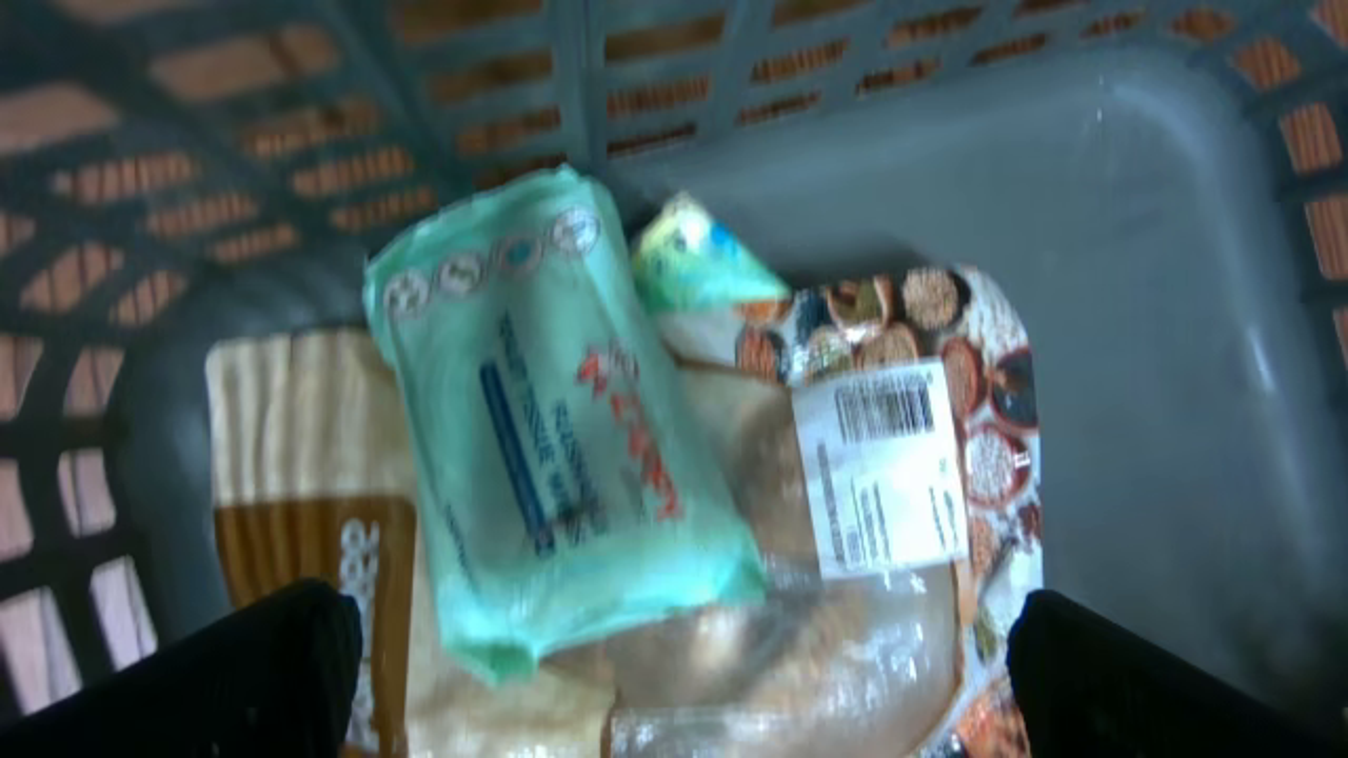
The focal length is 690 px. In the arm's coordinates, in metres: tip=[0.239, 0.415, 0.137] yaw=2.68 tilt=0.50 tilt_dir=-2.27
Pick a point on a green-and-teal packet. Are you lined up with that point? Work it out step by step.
Green-and-teal packet: at (586, 533)
Where the gripper would land: (640, 544)
Offset right in the picture ~ -0.011 m
Offset up in the picture ~ 0.002 m
Picture right, in the arm's axes = (cos(yaw), sin(yaw)) = (cos(2.68), sin(2.68)) = (-0.895, 0.445)
Picture up, in the arm's axes = (-sin(yaw), cos(yaw)) = (-0.445, -0.895)
Move = offset right * picture right + offset up * picture up = -0.011 * (-0.895, 0.445) + 0.002 * (-0.445, -0.895) = (0.009, -0.007) m
Goal = tip + move = (0.239, 0.415) + (0.009, -0.007) = (0.248, 0.408) m
Distance to move = sqrt(0.009**2 + (-0.007)**2) = 0.011 m
Lined up (within 0.02 m)? 0.011 < 0.02, so yes
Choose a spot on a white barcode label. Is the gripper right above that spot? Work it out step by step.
White barcode label: at (873, 417)
Where the gripper would land: (640, 544)
Offset right in the picture ~ 0.059 m
Offset up in the picture ~ 0.027 m
Picture right, in the arm's axes = (cos(yaw), sin(yaw)) = (cos(2.68), sin(2.68)) = (-0.895, 0.445)
Picture up, in the arm's axes = (-sin(yaw), cos(yaw)) = (-0.445, -0.895)
Move = offset right * picture right + offset up * picture up = 0.059 * (-0.895, 0.445) + 0.027 * (-0.445, -0.895) = (-0.065, 0.002) m
Goal = tip + move = (0.239, 0.415) + (-0.065, 0.002) = (0.174, 0.417) m
Distance to move = sqrt((-0.065)**2 + 0.002**2) = 0.065 m
Lined up (within 0.02 m)? 0.065 >= 0.02, so no
